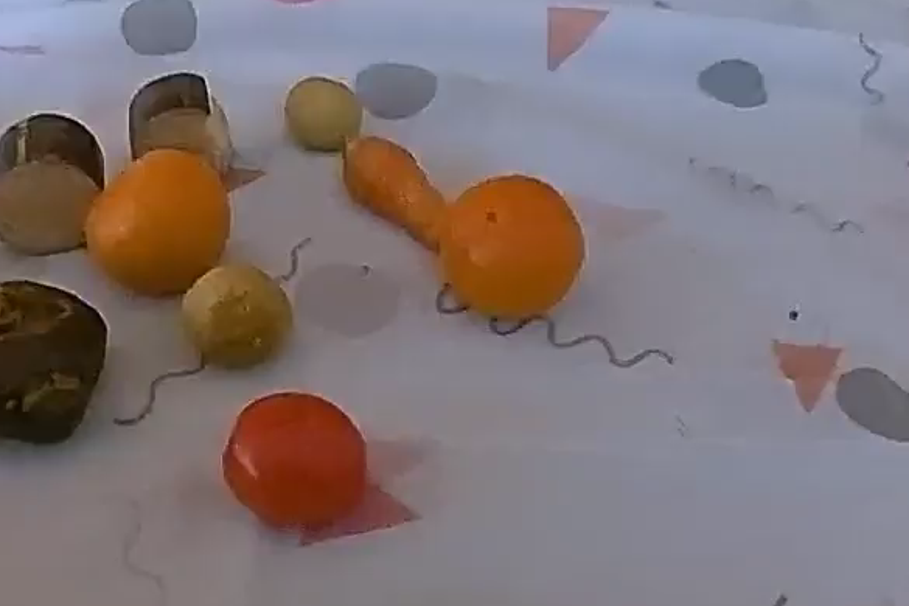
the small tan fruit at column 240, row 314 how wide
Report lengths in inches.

1.1in

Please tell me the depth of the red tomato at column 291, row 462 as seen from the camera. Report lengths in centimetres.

19.7cm

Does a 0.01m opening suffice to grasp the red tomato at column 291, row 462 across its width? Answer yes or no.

no

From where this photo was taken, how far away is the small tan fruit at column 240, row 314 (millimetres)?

231mm

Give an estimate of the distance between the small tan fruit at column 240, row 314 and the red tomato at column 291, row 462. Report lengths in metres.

0.049m

